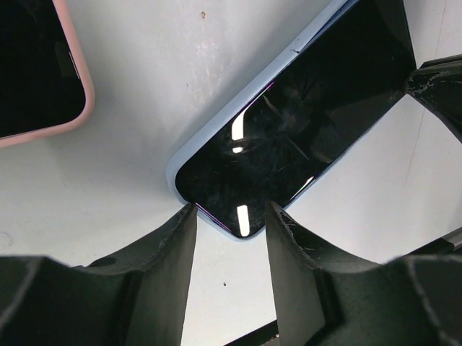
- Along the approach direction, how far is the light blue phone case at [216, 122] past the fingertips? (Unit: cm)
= 3.0
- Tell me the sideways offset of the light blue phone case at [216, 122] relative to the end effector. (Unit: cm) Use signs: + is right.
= -0.6
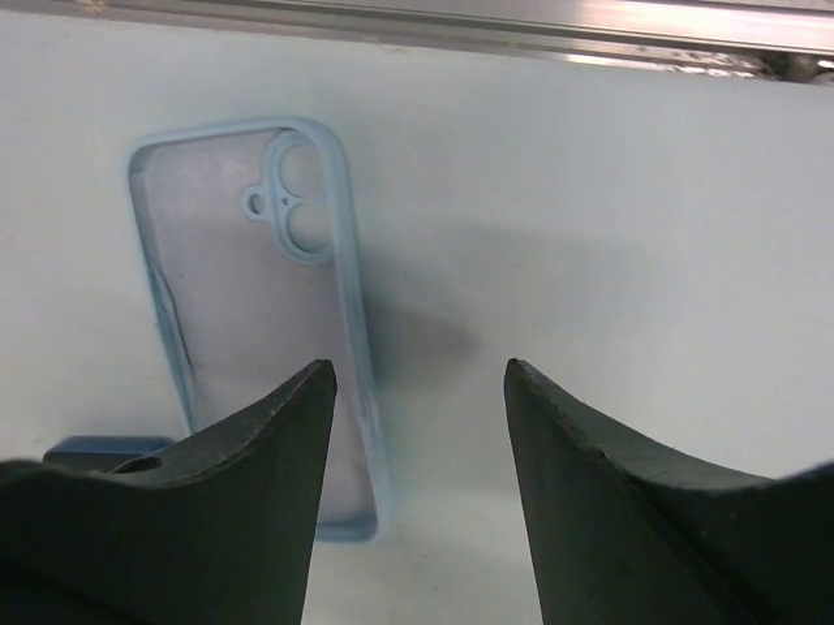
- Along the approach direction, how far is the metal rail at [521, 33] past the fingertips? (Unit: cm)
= 7.9
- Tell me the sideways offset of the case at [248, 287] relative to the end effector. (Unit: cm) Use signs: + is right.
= -6.2
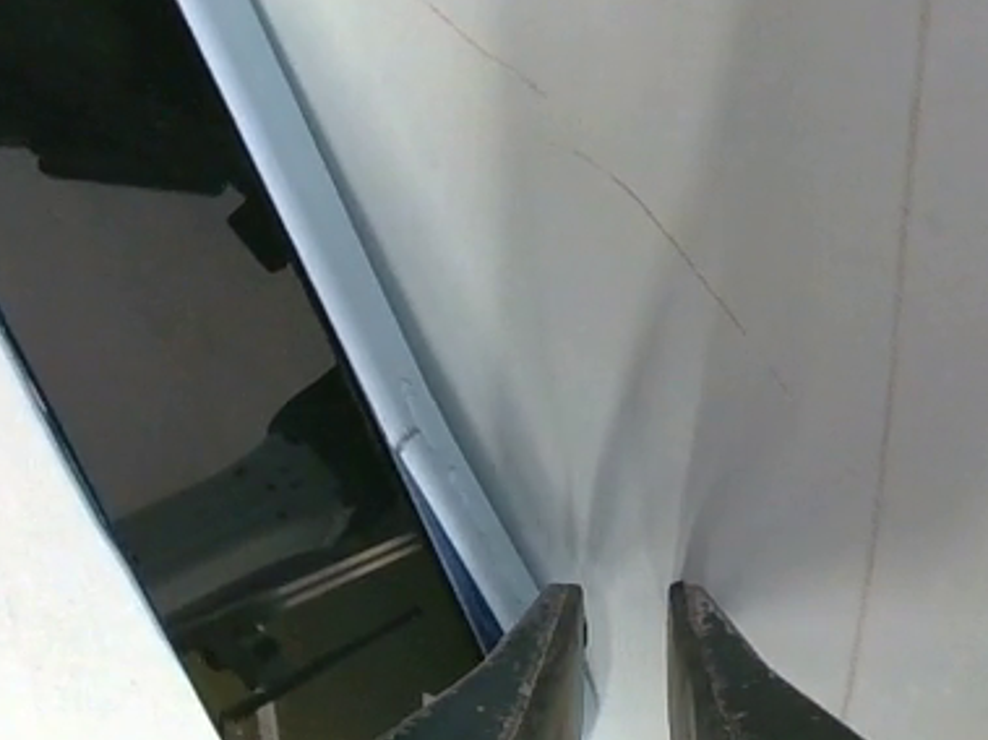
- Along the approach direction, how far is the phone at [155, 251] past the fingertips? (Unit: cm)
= 4.5
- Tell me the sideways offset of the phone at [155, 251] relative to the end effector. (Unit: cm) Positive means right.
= -7.2
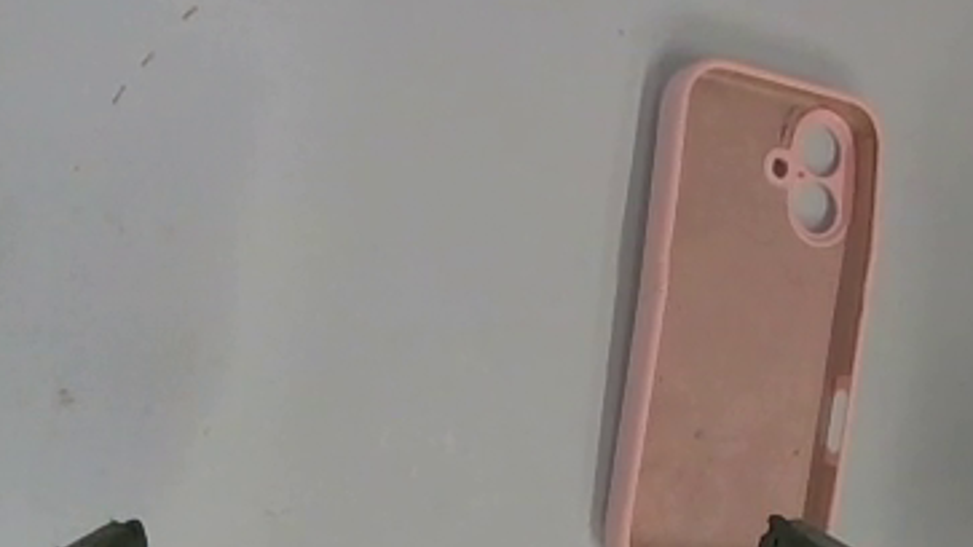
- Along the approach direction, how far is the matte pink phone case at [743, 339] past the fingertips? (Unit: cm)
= 13.3
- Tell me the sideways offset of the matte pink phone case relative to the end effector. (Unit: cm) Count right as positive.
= 8.8
